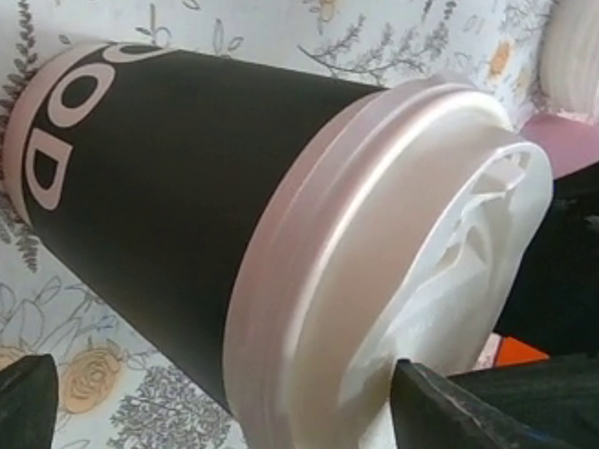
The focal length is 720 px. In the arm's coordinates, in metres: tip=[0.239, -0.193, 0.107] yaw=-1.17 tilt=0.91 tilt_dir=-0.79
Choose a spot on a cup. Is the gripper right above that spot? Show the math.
Cup: at (301, 231)
Spot straight below the gripper: (220, 375)
Gap right in the image ≈ 0.002 m
Gap up in the image ≈ 0.040 m
Image right, in the arm's axes = (cos(yaw), sin(yaw)) = (cos(-1.17), sin(-1.17)) = (0.390, -0.921)
Image up, in the arm's axes = (-sin(yaw), cos(yaw)) = (0.921, 0.390)
Move = gap right * image right + gap up * image up = 0.002 * (0.390, -0.921) + 0.040 * (0.921, 0.390) = (0.038, 0.014) m
Target = tip + move = (0.239, -0.193) + (0.038, 0.014) = (0.277, -0.179) m
Length of the move = sqrt(0.038^2 + 0.014^2) = 0.040 m
Lined up (within 0.02 m)? 0.040 >= 0.02, so no
